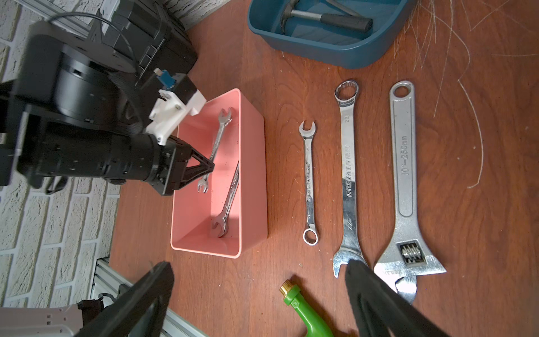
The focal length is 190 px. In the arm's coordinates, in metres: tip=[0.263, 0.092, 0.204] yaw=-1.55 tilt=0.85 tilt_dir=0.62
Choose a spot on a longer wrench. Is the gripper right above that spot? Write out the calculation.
Longer wrench: at (348, 175)
Spot straight below the gripper: (341, 233)
Offset right in the picture: about 0.017 m
Offset up in the picture: about 0.074 m
Picture right, in the arm's axes = (cos(yaw), sin(yaw)) = (cos(-1.55), sin(-1.55)) = (0.021, -1.000)
Picture up, in the arm's axes = (-sin(yaw), cos(yaw)) = (1.000, 0.021)
Move = offset right * picture right + offset up * picture up = 0.017 * (0.021, -1.000) + 0.074 * (1.000, 0.021) = (0.074, -0.015) m
Target = tip + move = (0.263, 0.092) + (0.074, -0.015) = (0.337, 0.077) m
Length of the move = sqrt(0.074^2 + (-0.015)^2) = 0.076 m
Lined up (within 0.02 m)? 0.076 >= 0.02, so no
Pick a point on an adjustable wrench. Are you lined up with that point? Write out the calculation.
Adjustable wrench: at (403, 175)
Spot straight below the gripper: (341, 233)
Offset right in the picture: about 0.076 m
Offset up in the picture: about 0.068 m
Picture right, in the arm's axes = (cos(yaw), sin(yaw)) = (cos(-1.55), sin(-1.55)) = (0.021, -1.000)
Picture up, in the arm's axes = (-sin(yaw), cos(yaw)) = (1.000, 0.021)
Move = offset right * picture right + offset up * picture up = 0.076 * (0.021, -1.000) + 0.068 * (1.000, 0.021) = (0.070, -0.075) m
Target = tip + move = (0.263, 0.092) + (0.070, -0.075) = (0.333, 0.017) m
Length of the move = sqrt(0.070^2 + (-0.075)^2) = 0.103 m
Lined up (within 0.02 m)? 0.103 >= 0.02, so no
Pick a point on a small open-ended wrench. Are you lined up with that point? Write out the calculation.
Small open-ended wrench: at (218, 136)
Spot straight below the gripper: (341, 233)
Offset right in the picture: about -0.205 m
Offset up in the picture: about 0.155 m
Picture right, in the arm's axes = (cos(yaw), sin(yaw)) = (cos(-1.55), sin(-1.55)) = (0.021, -1.000)
Picture up, in the arm's axes = (-sin(yaw), cos(yaw)) = (1.000, 0.021)
Move = offset right * picture right + offset up * picture up = -0.205 * (0.021, -1.000) + 0.155 * (1.000, 0.021) = (0.151, 0.208) m
Target = tip + move = (0.263, 0.092) + (0.151, 0.208) = (0.414, 0.300) m
Length of the move = sqrt(0.151^2 + 0.208^2) = 0.257 m
Lined up (within 0.02 m)? 0.257 >= 0.02, so no
